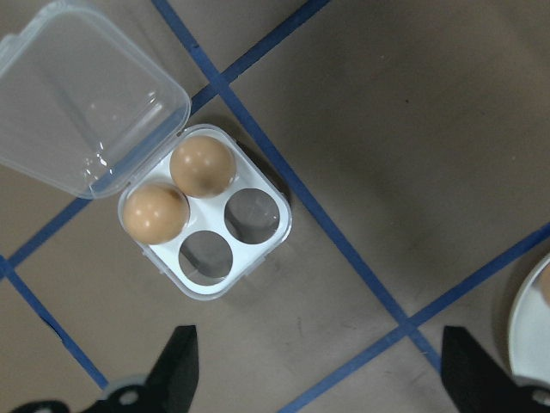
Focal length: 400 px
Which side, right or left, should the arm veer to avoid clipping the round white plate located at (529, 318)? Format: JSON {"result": "left"}
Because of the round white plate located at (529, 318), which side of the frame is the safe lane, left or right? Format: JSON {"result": "left"}
